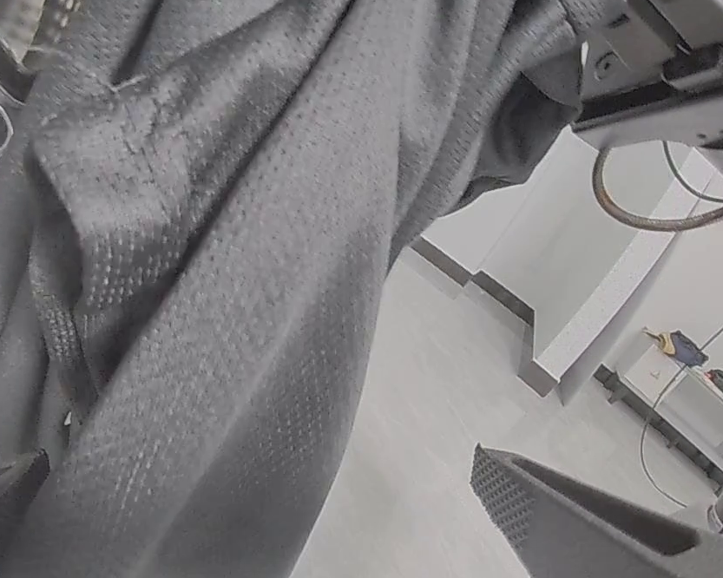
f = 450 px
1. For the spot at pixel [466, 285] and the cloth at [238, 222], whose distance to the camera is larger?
I think the spot at pixel [466, 285].
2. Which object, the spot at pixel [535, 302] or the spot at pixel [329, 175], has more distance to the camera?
The spot at pixel [535, 302] is the farther one.
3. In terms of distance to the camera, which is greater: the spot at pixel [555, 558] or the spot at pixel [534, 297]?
The spot at pixel [534, 297] is more distant.
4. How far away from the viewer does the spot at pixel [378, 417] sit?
1110 mm, roughly.
